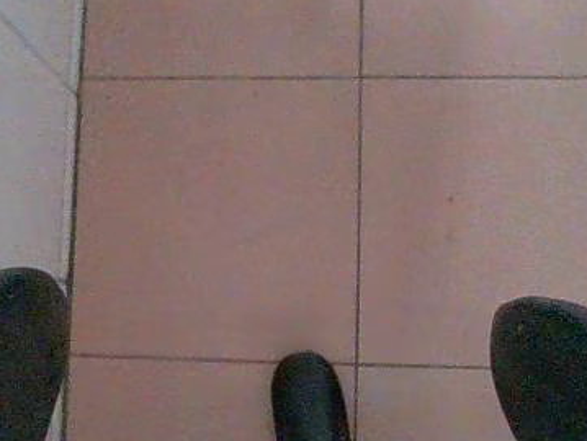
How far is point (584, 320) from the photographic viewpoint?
8.5 cm

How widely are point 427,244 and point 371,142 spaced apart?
0.115 meters

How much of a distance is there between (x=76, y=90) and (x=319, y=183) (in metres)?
0.263

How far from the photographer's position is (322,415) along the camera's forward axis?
24.85 inches

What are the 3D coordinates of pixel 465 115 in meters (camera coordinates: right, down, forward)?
(0.169, -0.103, 0.687)

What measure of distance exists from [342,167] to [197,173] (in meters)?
0.147

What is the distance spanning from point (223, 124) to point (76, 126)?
150mm

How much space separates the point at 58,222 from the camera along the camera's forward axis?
0.636 m

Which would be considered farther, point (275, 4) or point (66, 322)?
point (275, 4)

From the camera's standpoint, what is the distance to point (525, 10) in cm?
70.0

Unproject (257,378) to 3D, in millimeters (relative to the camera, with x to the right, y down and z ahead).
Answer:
(-36, 158, 658)

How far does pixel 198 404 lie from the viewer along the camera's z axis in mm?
652

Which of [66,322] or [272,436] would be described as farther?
[272,436]

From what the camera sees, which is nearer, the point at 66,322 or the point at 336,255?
the point at 66,322

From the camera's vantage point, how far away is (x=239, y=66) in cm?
69.4

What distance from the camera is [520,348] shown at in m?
0.096

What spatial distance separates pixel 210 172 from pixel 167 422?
256 millimetres

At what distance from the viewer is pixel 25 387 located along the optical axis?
81mm

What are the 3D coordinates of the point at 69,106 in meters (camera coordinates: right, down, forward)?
(-0.222, -0.112, 0.653)

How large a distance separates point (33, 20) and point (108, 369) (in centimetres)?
33.7

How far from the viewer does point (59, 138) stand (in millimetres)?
633
